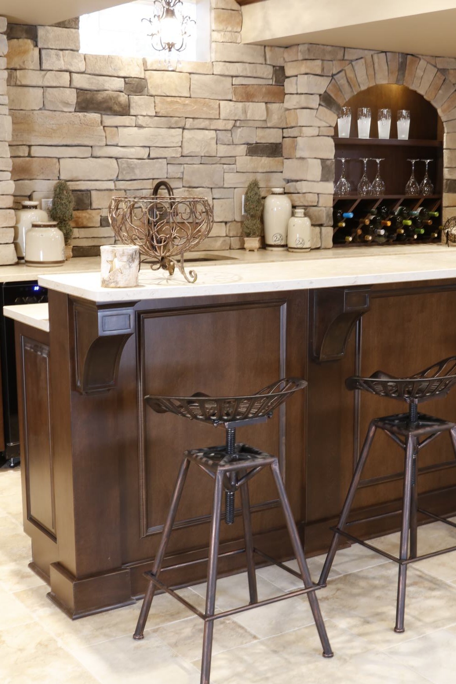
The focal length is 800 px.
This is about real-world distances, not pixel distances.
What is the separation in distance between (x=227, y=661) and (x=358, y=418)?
3.91ft

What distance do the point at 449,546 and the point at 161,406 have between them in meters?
1.54

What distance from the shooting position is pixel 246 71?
5.68 meters

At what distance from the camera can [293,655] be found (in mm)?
2504

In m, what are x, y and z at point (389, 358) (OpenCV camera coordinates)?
(0.67, 0.07, 3.33)

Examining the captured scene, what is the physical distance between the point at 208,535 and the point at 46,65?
3232 mm

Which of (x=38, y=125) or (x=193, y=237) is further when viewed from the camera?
(x=38, y=125)

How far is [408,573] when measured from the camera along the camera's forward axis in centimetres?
308

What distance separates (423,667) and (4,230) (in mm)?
3333

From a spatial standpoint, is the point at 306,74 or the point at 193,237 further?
the point at 306,74

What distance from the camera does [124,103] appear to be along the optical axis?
17.1ft

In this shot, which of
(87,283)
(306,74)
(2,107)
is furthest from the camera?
(306,74)

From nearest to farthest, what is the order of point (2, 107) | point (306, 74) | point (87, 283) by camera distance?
point (87, 283) < point (2, 107) < point (306, 74)

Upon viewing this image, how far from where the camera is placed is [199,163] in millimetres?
5613

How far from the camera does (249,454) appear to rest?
2.45m

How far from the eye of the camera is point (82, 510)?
2721mm

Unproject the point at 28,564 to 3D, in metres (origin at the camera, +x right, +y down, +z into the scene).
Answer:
(-0.79, 0.88, 3.18)

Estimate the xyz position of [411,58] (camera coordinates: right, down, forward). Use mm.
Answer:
(1366, -2107, 5965)

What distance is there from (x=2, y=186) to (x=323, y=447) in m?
2.50

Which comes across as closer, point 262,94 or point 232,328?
point 232,328

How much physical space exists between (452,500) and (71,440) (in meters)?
1.89

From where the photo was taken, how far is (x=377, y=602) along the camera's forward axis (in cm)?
286

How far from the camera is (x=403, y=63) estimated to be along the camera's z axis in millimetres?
5941
